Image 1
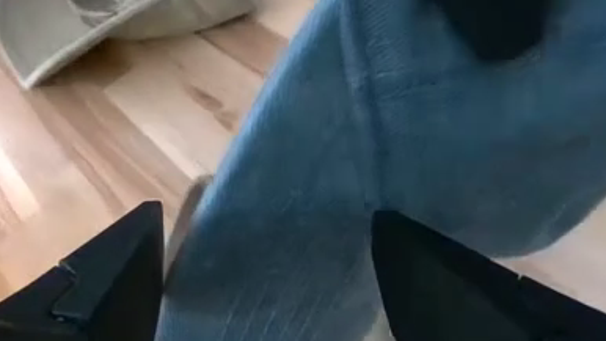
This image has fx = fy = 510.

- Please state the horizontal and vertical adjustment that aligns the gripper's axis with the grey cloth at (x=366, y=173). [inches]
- 0.6in to the right, 0.6in up
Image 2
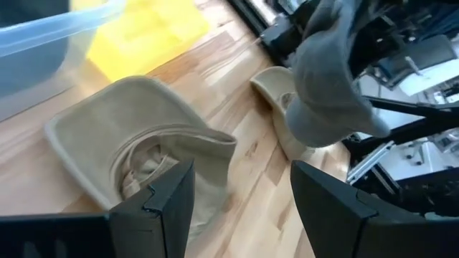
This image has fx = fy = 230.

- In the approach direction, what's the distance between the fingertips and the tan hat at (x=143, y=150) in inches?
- 7.2in
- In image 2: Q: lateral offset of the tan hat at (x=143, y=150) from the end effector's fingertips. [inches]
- 5.0in to the left
